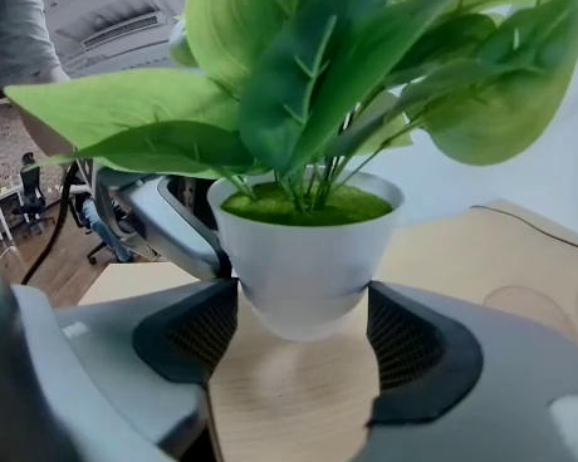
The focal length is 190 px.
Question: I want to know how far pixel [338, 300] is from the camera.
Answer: 8.2 cm

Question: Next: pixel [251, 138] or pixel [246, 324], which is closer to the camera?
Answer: pixel [251, 138]

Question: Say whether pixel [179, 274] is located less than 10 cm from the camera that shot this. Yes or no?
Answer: no

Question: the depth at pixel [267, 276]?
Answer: 7.5 cm

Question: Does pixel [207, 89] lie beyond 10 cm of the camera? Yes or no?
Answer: no

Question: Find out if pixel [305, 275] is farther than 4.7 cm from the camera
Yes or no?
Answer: yes

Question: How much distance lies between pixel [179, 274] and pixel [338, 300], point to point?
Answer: 26.9 cm

